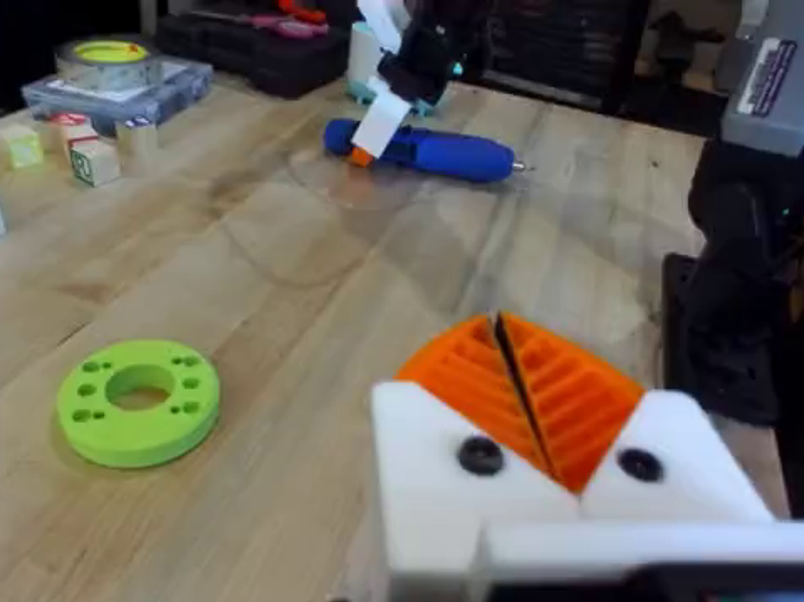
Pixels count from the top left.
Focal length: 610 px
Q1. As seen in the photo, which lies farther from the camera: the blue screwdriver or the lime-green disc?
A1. the blue screwdriver

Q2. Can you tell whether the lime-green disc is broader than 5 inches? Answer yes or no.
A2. no

